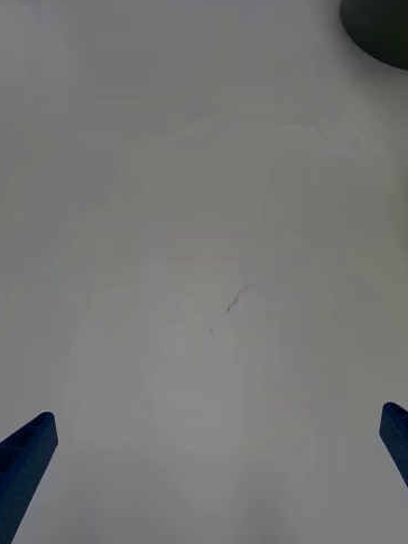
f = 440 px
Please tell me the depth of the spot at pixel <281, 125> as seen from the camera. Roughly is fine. Maybe 44 centimeters.
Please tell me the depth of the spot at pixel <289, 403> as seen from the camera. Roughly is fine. Maybe 32 centimeters.
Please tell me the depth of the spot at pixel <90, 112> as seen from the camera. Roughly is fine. Maybe 42 centimeters.
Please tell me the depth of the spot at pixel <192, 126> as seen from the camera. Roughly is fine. Maybe 43 centimeters.
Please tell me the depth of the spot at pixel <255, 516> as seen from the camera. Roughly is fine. Maybe 29 centimeters.
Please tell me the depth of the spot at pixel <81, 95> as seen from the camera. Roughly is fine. Maybe 43 centimeters.
